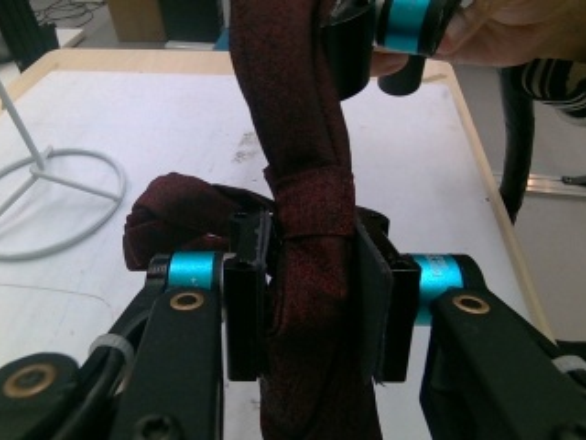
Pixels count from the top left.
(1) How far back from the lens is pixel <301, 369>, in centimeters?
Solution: 8.7 centimeters
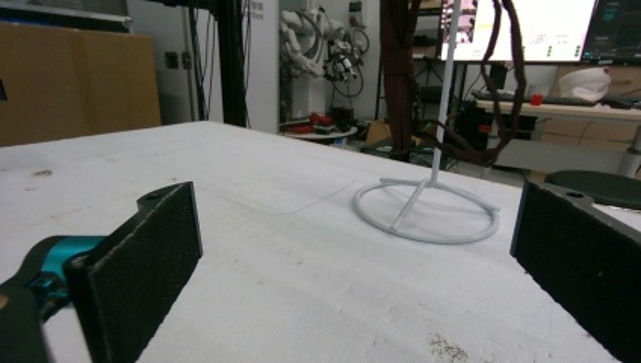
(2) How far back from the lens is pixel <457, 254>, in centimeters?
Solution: 24.9 centimeters
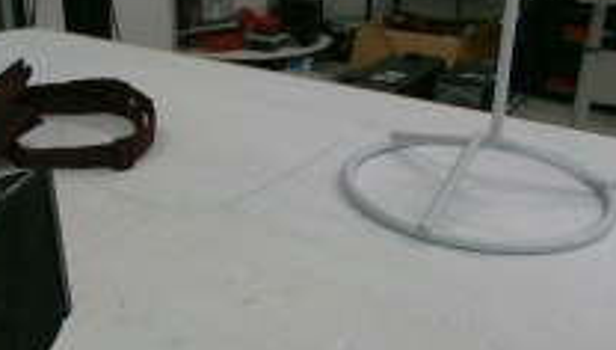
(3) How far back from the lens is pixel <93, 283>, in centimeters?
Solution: 24.3 centimeters
